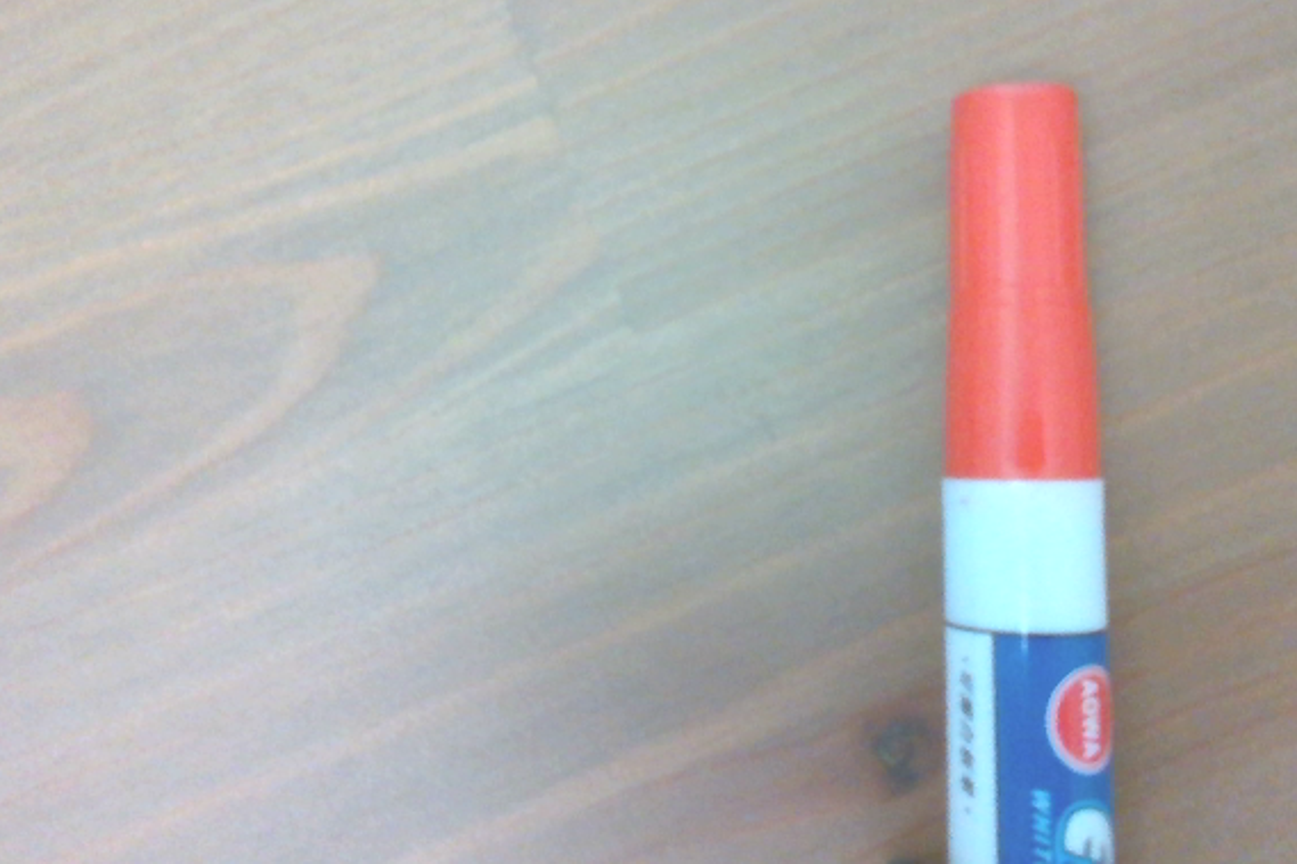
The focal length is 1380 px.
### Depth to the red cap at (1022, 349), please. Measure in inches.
The red cap at (1022, 349) sits 5.4in from the camera.

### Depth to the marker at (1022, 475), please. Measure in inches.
The marker at (1022, 475) sits 5.3in from the camera.

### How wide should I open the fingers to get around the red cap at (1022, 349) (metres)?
The true width of the red cap at (1022, 349) is 0.013m.

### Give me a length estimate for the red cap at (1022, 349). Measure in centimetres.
The longest side of the red cap at (1022, 349) is approximately 4.0cm.

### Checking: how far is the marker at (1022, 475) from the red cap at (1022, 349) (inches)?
The marker at (1022, 475) and the red cap at (1022, 349) are 0.5in apart.

